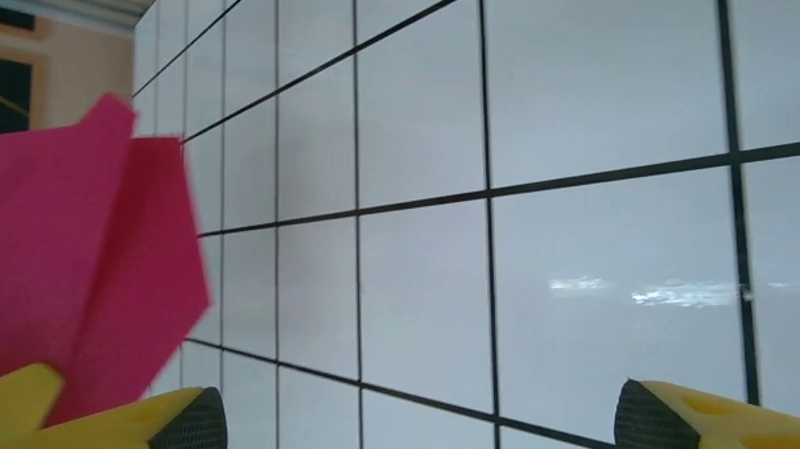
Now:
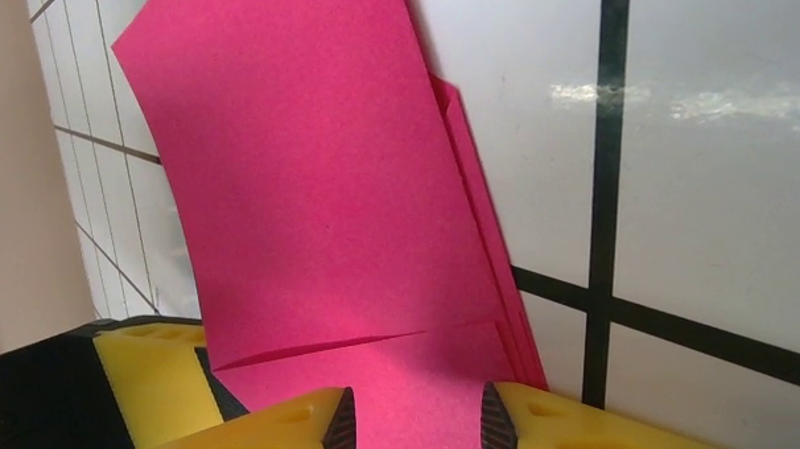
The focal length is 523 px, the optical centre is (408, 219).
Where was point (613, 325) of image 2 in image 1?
[501, 427]
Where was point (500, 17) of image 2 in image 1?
[462, 320]
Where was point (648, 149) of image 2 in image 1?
[505, 367]
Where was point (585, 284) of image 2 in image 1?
[492, 413]
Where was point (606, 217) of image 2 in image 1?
[496, 388]
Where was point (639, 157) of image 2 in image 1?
[503, 369]
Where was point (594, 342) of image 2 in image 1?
[496, 434]
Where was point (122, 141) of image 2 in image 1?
[220, 342]
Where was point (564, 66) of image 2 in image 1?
[481, 339]
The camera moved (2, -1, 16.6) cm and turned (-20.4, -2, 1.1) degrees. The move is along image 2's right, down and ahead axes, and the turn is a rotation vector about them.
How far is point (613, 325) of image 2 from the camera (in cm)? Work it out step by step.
Same point in image 1: (501, 427)
Lens distortion: small
Without the rotation = (501, 427) rotated by (20.4, 2, -1.1) degrees = (515, 230)
Parallax in x = 515 - 613 = -98 px
Pixels from centre = 515 - 408 = 107 px
Depth = (focal length * move right - pixels from centre * move ahead) / parallax = (523 * 2 - 107 * 16.6) / (-98) = (1046 - 1776.2) / (-98) = -730.2 / (-98) = 7.5 cm
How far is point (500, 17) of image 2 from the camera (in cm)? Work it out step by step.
Same point in image 1: (462, 320)
Lens distortion: small
Without the rotation = (462, 320) rotated by (20.4, 2, -1.1) degrees = (481, 131)
Parallax in y = 131 - 17 = 114 px
Pixels from centre = 131 - 219 = -88 px
Depth = (focal length * move down - pixels from centre * move ahead) / parallax = (523 * (-1) - (-88) * 16.6) / 114 = (-523 - (-1460.8)) / 114 = 937.8 / 114 = 8.2 cm
